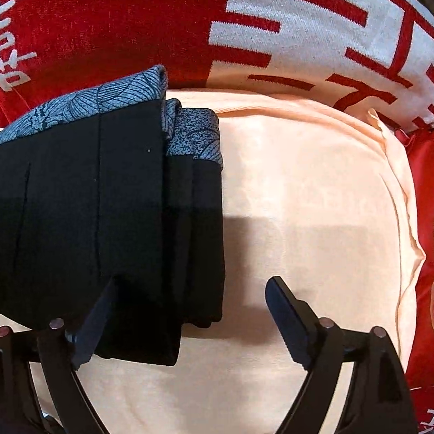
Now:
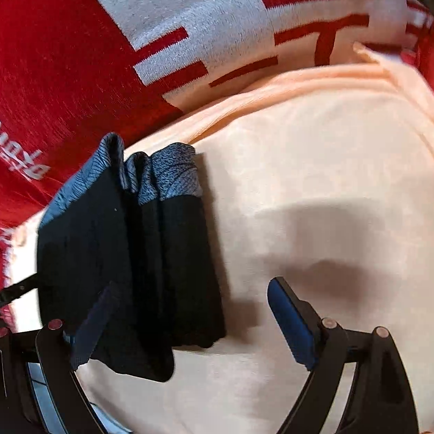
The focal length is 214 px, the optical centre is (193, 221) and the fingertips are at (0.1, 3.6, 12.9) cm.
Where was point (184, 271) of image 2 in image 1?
[210, 241]
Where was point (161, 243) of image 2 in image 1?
[191, 205]
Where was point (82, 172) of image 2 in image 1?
[98, 91]
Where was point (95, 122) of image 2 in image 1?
[127, 50]
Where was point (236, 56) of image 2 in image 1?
[296, 70]
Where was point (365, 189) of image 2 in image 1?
[344, 213]
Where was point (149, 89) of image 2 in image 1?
[208, 49]
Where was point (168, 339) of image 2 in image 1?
[181, 318]
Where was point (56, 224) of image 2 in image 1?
[16, 147]
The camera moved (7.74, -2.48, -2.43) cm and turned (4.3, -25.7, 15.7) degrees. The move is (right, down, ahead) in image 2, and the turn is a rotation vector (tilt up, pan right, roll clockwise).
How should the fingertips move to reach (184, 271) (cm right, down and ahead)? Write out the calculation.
In image 1: (210, 241)
Lens distortion: small
Without the rotation = (210, 241) rotated by (-4.3, 25.7, -15.7) degrees = (326, 241)
Disparity in x = 326 − 184 = 142 px
Pixels from centre = 326 − 193 = 133 px
Depth = (focal length × move right − pixels from centre × move ahead) ÷ disparity = (214 × 7.74 − 133 × (-2.43)) ÷ 142 = (1656.36 − (-323.19)) ÷ 142 = 1979.55 ÷ 142 = 13.9 cm
Right of the camera = (x − centre x) × depth ÷ focal length = (184 − 193) × 13.9 ÷ 214 = -0.6 cm
Down from the camera = (y − centre y) × depth ÷ focal length = (271 − 221) × 13.9 ÷ 214 = 3.2 cm
Offset = (right, down, depth) − fingertips = (-0.6, 3.2, 13.9) − (0.1, 3.6, 12.9) = (-0.7, -0.4, 1.0) cm
If I closed now, would that point be between the fingertips? maybe
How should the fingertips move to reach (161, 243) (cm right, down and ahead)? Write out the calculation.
In image 1: (191, 205)
Lens distortion: small
Without the rotation = (191, 205) rotated by (-4.3, 25.7, -15.7) degrees = (289, 207)
Disparity in x = 289 − 161 = 128 px
Pixels from centre = 289 − 193 = 96 px
Depth = (focal length × move right − pixels from centre × move ahead) ÷ disparity = (214 × 7.74 − 96 × (-2.43)) ÷ 128 = (1656.36 − (-233.28)) ÷ 128 = 1889.64 ÷ 128 = 14.8 cm
Right of the camera = (x − centre x) × depth ÷ focal length = (161 − 193) × 14.8 ÷ 214 = -2.2 cm
Down from the camera = (y − centre y) × depth ÷ focal length = (243 − 221) × 14.8 ÷ 214 = 1.5 cm
Offset = (right, down, depth) − fingertips = (-2.2, 1.5, 14.8) − (0.1, 3.6, 12.9) = (-2.3, -2.1, 1.9) cm
If I closed now, would that point be between the fingertips? no
